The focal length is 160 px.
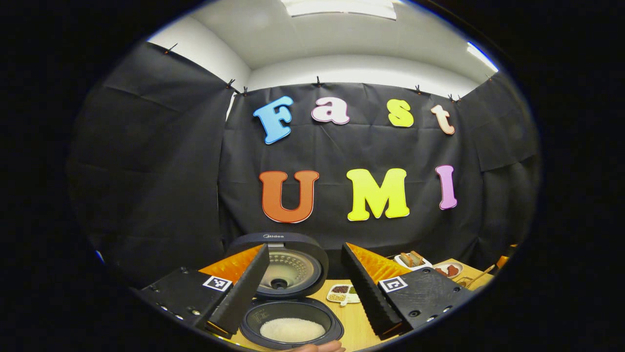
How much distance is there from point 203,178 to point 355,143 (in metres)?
0.819

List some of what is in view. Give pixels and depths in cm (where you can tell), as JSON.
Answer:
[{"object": "black rice cooker", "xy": [254, 325]}, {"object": "divided dish", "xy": [342, 293], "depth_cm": 47.6}]

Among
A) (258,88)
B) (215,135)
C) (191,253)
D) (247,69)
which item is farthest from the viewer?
(247,69)

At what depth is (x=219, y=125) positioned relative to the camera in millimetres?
767

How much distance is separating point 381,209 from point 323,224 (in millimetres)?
295

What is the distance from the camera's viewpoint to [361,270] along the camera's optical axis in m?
0.092

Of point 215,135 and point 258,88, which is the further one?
point 258,88

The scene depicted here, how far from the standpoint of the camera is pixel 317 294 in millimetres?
487

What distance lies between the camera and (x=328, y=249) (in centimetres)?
67.8

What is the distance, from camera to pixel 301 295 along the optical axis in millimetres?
282

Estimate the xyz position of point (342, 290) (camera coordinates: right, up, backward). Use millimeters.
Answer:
(134, -563, -508)

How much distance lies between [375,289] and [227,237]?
35.47 inches

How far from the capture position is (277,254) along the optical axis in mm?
267

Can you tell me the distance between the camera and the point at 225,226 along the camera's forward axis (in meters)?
0.741

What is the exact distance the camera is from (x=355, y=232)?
69.0cm

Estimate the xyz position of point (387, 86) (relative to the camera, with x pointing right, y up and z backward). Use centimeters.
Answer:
(52.1, 71.2, -80.5)

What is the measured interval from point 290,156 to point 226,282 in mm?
763

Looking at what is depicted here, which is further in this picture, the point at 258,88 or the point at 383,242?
the point at 258,88
